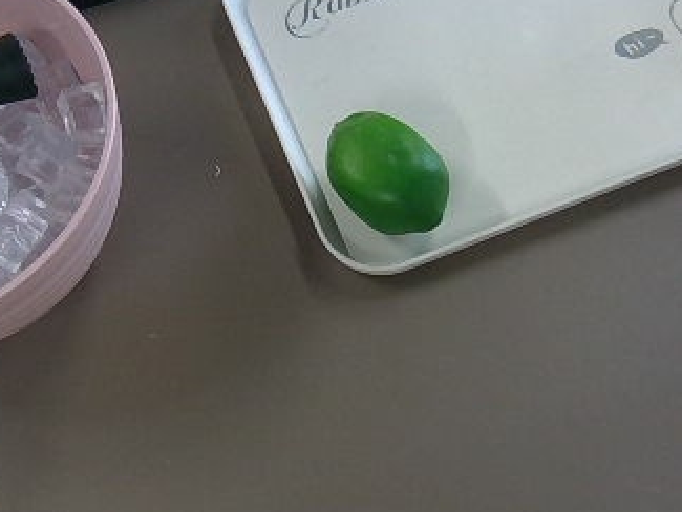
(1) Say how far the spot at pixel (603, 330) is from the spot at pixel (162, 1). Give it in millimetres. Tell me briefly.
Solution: Somewhere around 319 millimetres.
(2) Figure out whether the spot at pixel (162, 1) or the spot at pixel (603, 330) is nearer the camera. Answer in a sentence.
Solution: The spot at pixel (603, 330) is nearer the lens.
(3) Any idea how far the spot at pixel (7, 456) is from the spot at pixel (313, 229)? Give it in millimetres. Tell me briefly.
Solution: Around 190 millimetres.
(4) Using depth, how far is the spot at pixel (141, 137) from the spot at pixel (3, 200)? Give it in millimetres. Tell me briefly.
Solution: Straight line: 107 millimetres.
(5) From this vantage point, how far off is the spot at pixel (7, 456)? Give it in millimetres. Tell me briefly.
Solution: About 472 millimetres from the camera.
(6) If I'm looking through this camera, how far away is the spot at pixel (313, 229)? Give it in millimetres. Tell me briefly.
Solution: Approximately 513 millimetres.
